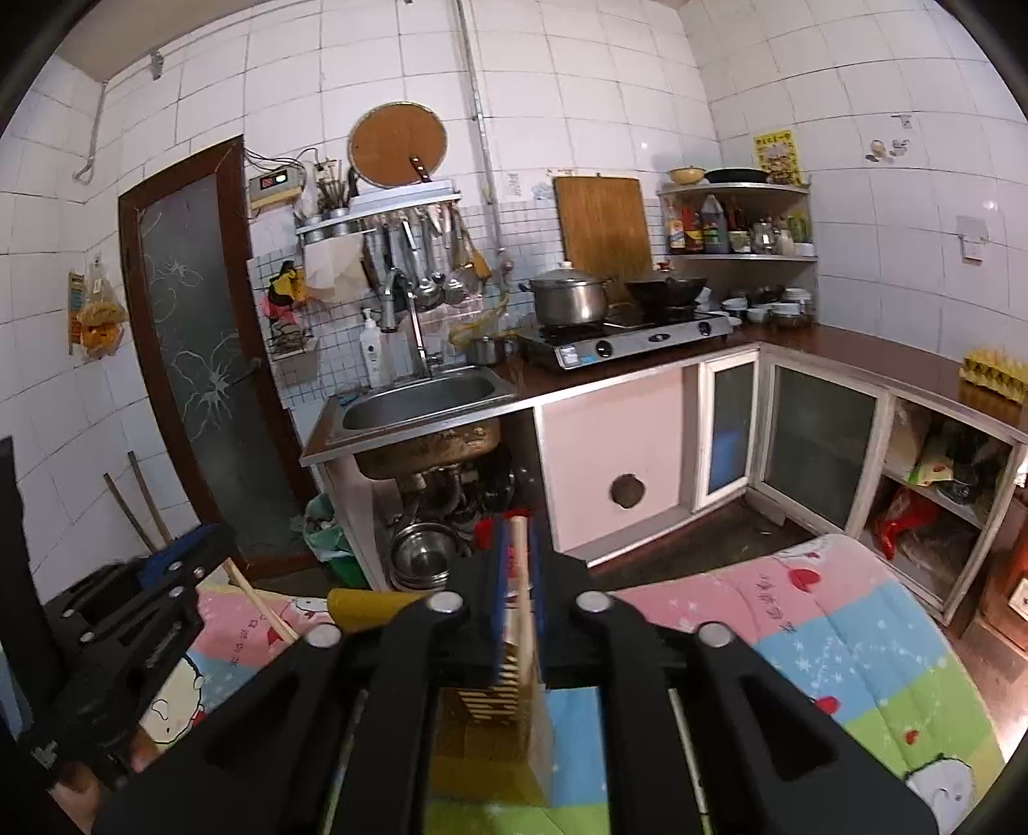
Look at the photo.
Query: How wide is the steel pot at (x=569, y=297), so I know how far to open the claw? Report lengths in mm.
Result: 224
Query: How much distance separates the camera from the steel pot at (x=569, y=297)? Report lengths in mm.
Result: 1168
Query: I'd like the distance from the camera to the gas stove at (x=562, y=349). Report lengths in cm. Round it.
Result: 110
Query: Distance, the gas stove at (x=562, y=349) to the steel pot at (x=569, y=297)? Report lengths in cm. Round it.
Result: 19
